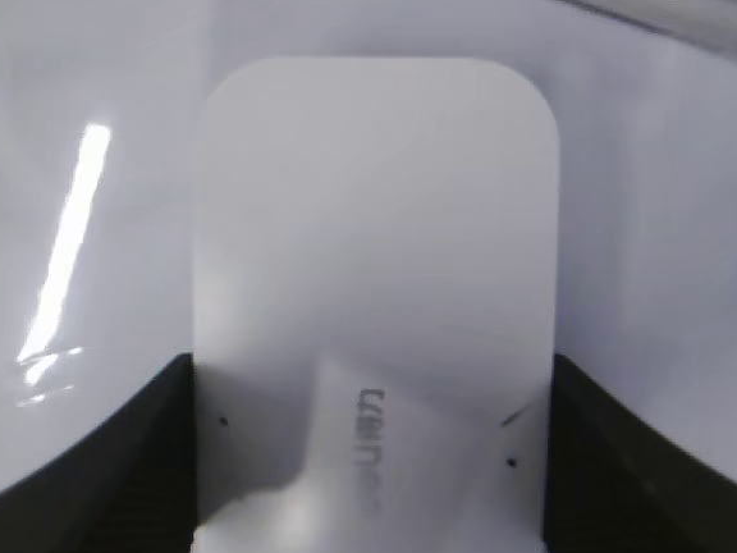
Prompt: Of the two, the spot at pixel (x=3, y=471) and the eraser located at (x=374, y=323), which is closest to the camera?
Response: The eraser located at (x=374, y=323)

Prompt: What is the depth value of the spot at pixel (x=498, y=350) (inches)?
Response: About 4.1 inches

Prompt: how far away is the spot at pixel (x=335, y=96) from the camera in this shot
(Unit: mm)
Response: About 102 millimeters

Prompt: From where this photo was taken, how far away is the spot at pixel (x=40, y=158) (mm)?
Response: About 144 millimeters

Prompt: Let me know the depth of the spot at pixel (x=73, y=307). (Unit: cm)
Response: About 15.0 centimeters

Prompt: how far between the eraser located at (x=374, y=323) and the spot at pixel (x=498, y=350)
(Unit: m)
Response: About 0.021 meters

